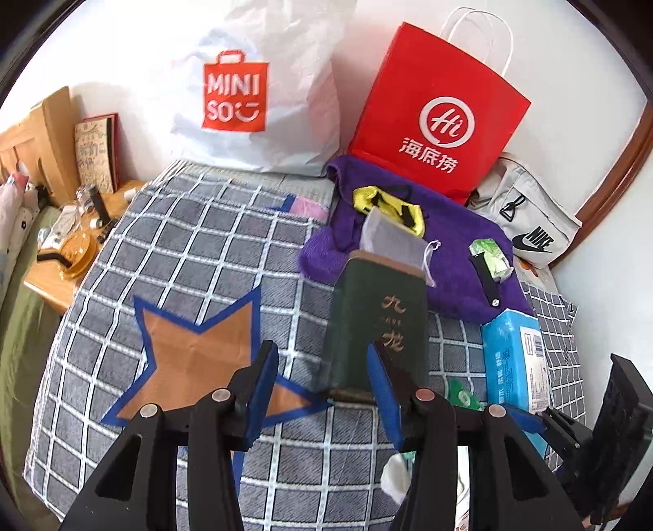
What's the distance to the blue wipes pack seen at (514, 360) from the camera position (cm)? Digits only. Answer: 21.2
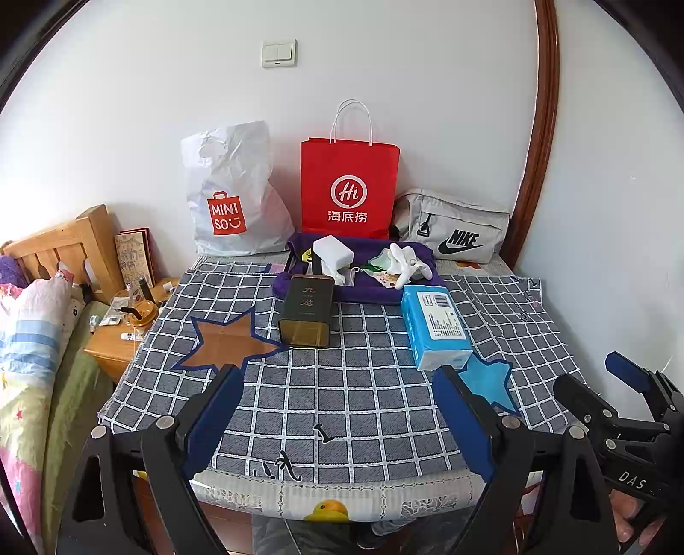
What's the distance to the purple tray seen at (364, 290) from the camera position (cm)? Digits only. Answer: 49.6
